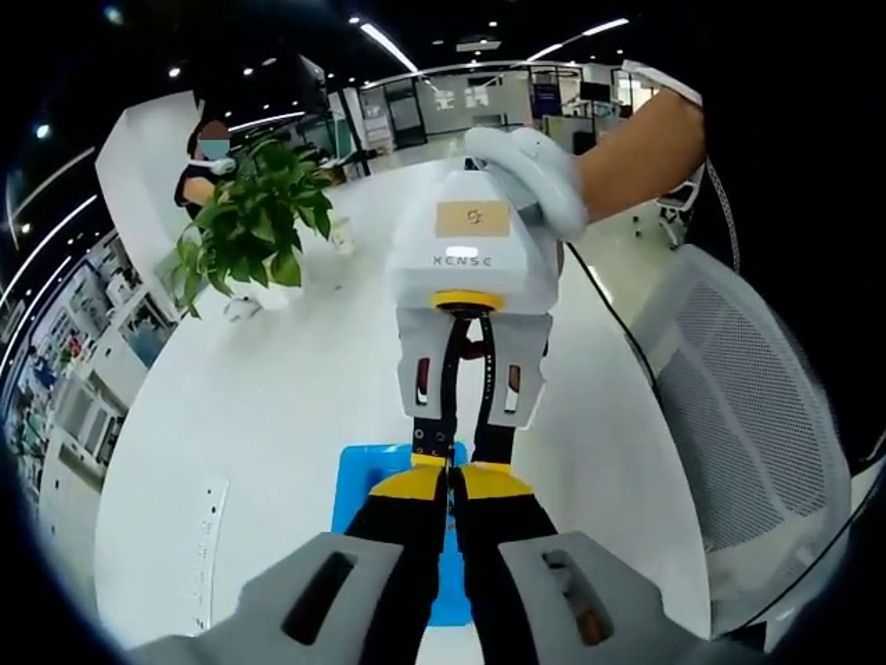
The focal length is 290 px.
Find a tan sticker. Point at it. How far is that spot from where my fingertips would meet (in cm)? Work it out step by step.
Where the fingertips would meet: pixel (457, 471), depth ≈ 11.6 cm
Tan sticker: pixel (474, 216), depth ≈ 9.4 cm
Ahead = object depth − fingertip depth = 9.4 − 11.6 = -2.2 cm
Right of the fingertips ≈ 0.5 cm
Down from the fingertips ≈ -9.8 cm
Total distance = √(ahead² + right² + down²) = √((-2.2)² + 0.5² + (-9.8)²) = 10.1 cm
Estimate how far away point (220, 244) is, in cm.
38.4
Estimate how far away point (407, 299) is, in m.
0.113
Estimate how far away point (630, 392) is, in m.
0.297
